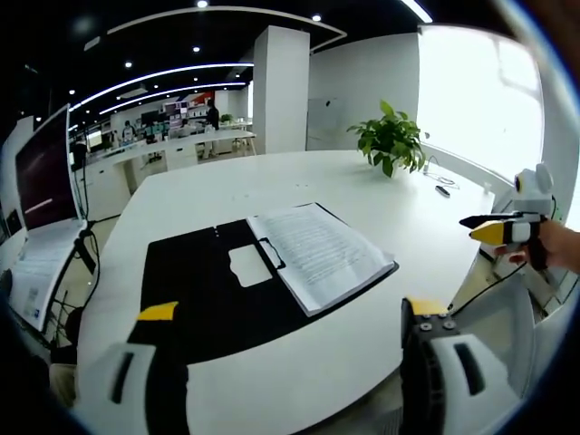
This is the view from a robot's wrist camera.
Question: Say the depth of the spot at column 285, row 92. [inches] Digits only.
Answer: 98.1

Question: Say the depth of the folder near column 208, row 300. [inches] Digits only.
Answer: 10.7

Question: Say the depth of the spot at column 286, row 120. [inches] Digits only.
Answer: 108.1

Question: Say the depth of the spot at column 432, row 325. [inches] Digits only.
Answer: 2.4

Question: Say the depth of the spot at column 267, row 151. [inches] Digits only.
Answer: 112.0

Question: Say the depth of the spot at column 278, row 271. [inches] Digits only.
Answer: 12.9

